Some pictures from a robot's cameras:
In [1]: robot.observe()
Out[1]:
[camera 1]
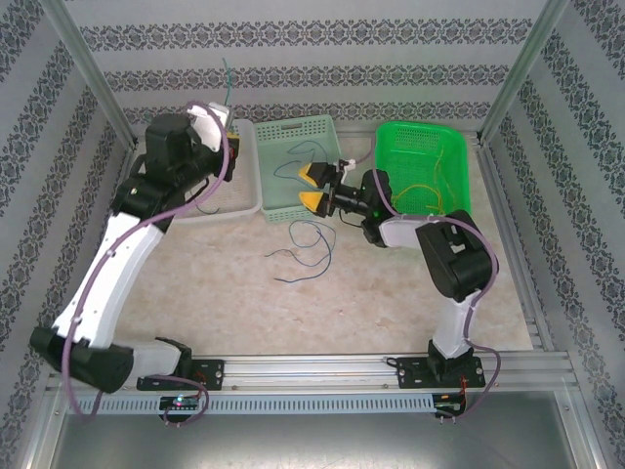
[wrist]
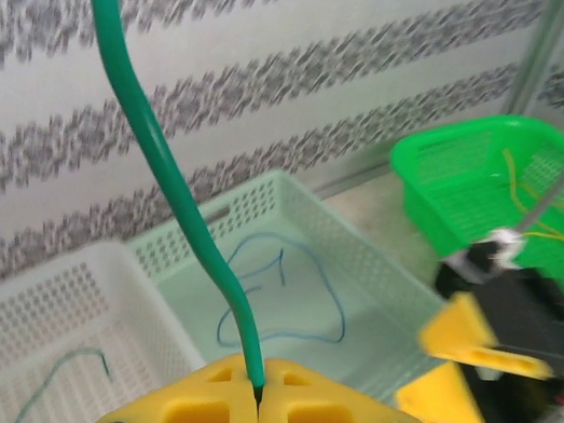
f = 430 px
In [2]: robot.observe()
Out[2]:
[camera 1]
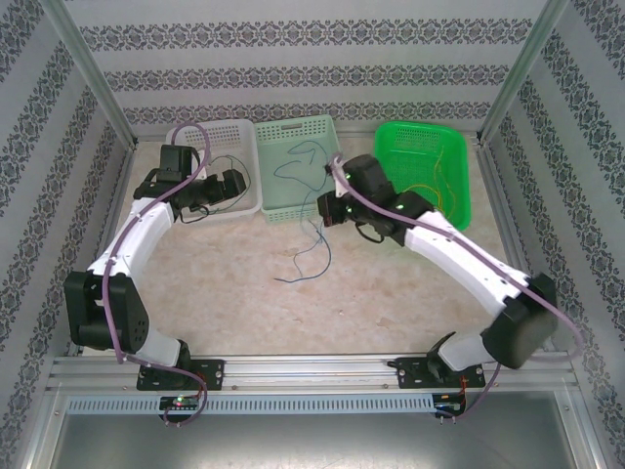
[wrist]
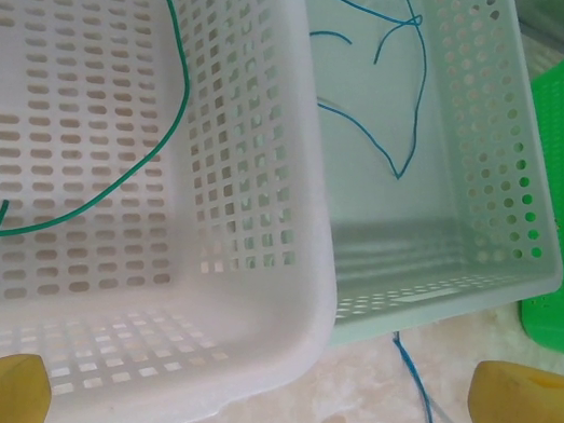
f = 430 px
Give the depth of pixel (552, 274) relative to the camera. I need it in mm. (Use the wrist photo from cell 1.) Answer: 578
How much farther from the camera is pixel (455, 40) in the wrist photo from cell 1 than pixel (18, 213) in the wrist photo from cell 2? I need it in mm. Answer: 461
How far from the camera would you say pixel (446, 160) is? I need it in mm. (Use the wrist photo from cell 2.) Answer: 416
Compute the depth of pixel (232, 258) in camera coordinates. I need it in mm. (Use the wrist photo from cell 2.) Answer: 232
